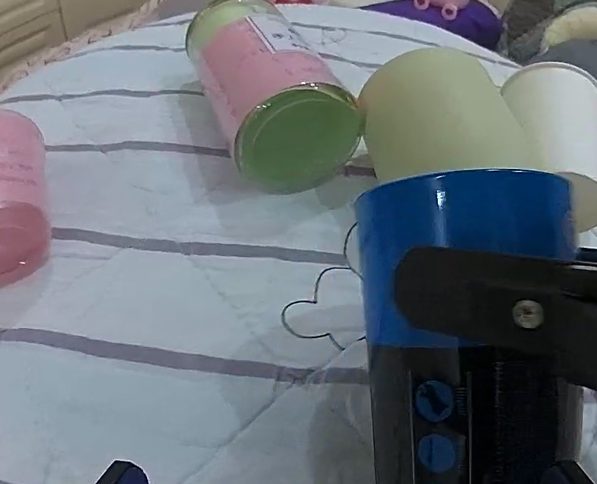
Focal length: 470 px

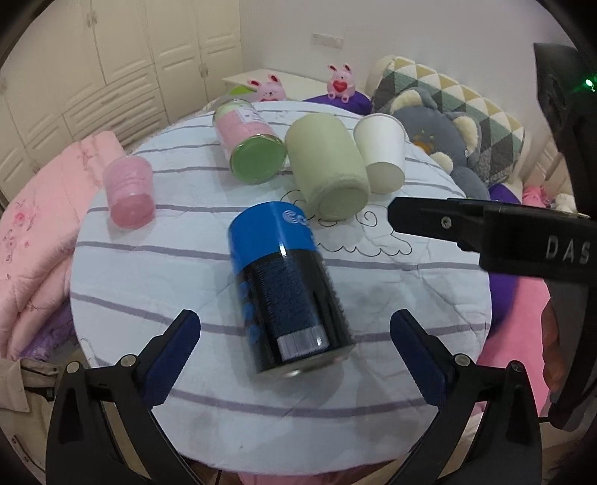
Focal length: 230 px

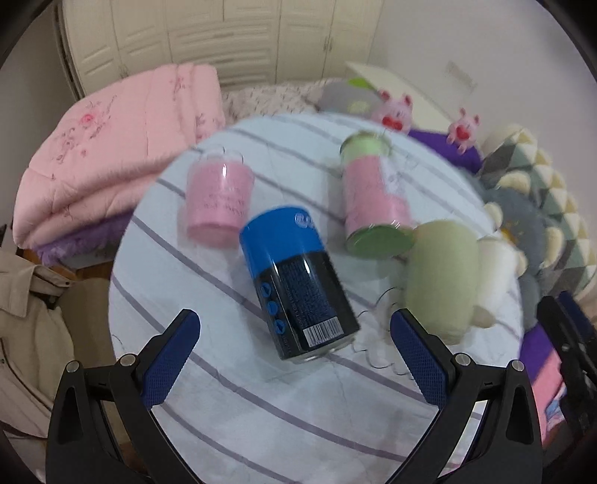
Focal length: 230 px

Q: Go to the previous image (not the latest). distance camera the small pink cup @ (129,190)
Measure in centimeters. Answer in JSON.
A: {"value_cm": 18.7}
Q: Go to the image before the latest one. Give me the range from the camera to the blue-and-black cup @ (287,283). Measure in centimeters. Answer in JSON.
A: {"value_cm": 12.4}
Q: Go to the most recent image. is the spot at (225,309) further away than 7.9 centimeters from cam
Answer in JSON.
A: {"value": true}
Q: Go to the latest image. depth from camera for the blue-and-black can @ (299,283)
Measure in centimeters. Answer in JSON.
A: {"value_cm": 14.7}
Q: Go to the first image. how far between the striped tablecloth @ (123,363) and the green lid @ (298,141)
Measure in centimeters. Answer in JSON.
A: {"value_cm": 12.6}
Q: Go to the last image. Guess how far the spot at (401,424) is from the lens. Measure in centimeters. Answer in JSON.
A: {"value_cm": 14.7}
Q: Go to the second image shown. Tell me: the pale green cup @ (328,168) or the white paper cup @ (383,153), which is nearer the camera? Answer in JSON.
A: {"value": "pale green cup"}
